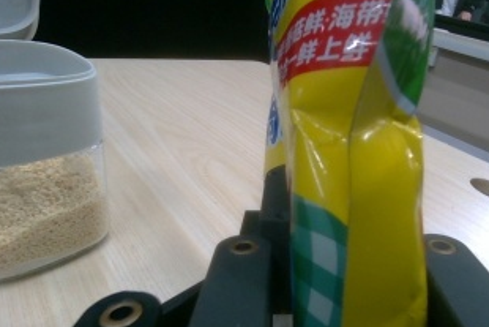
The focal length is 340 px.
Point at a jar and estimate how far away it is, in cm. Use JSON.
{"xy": [30, 188], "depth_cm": 16.2}
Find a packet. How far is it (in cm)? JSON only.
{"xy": [358, 188], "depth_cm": 5.6}
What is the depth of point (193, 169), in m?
0.30
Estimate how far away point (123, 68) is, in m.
0.53
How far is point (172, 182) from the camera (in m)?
0.28
